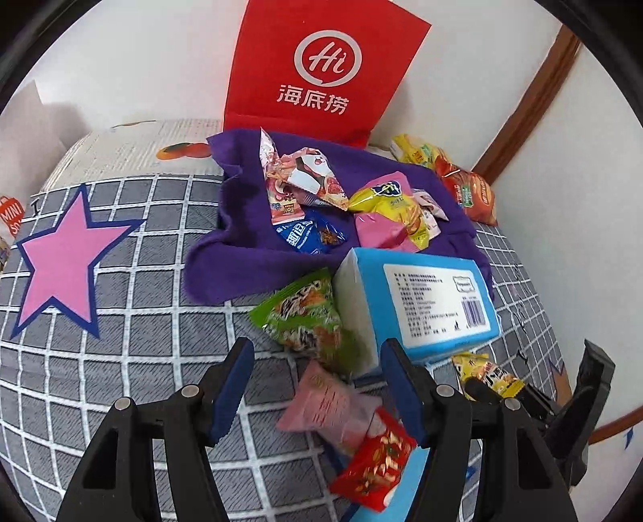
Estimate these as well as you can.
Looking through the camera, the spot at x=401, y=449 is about 14 cm away.
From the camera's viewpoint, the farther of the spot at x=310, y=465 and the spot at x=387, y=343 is the spot at x=310, y=465.
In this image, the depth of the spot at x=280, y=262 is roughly 18 cm.
